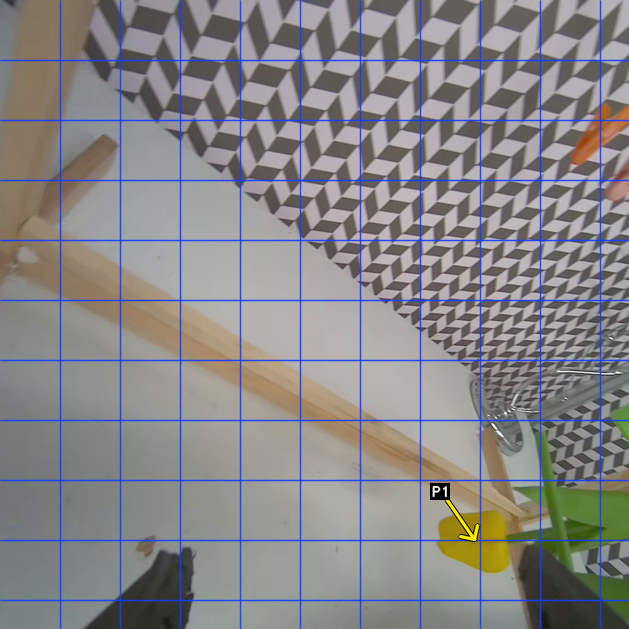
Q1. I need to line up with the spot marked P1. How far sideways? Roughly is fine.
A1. 88 millimetres right

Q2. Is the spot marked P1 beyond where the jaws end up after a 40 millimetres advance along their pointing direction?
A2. yes

